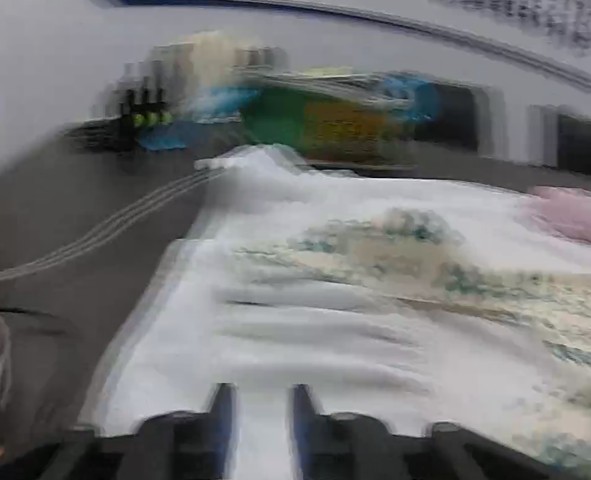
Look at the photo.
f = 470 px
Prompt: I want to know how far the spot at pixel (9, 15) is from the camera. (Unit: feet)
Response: 7.0 feet.

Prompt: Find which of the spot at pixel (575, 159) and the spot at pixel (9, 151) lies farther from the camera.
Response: The spot at pixel (9, 151).

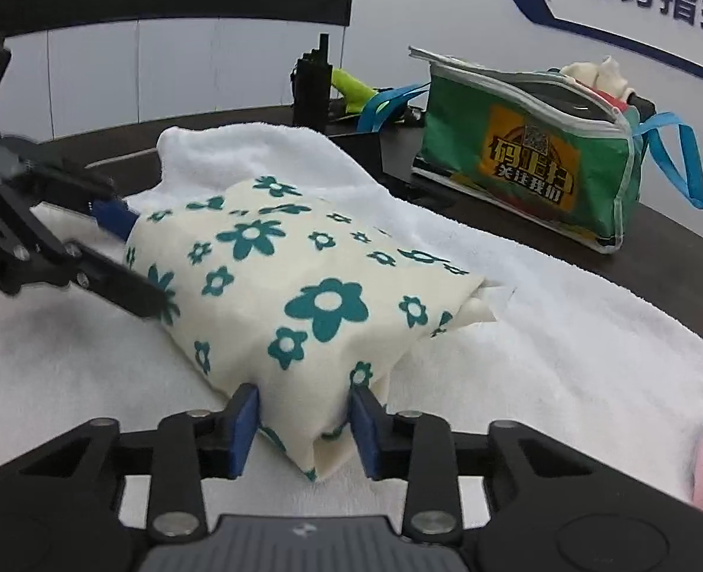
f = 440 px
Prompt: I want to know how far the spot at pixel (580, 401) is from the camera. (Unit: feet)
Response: 0.8 feet.

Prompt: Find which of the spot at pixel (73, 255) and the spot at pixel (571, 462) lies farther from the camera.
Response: The spot at pixel (73, 255).

